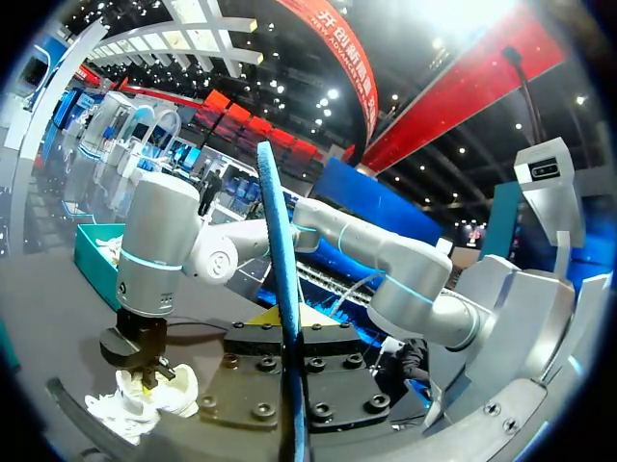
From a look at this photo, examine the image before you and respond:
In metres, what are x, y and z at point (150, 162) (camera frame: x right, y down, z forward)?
(-4.016, -1.822, 4.135)

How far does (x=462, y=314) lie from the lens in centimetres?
30.6

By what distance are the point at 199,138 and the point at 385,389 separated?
7.956m

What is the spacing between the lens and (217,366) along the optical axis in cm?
45.9

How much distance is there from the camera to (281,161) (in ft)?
21.767

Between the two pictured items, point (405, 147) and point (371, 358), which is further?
point (405, 147)

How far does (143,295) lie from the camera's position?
183 mm

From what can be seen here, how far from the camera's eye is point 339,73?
372.1 centimetres

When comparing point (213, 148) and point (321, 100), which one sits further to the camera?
point (213, 148)

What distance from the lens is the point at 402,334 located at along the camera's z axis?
313mm

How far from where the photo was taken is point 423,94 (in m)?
2.906

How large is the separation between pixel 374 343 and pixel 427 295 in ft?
8.264

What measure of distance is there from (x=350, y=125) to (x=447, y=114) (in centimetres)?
304.4

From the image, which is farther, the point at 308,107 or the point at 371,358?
the point at 308,107

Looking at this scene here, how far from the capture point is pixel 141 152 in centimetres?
385.7

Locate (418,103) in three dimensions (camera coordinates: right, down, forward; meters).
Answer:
(2.500, -2.706, 3.188)

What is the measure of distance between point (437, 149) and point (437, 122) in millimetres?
1767
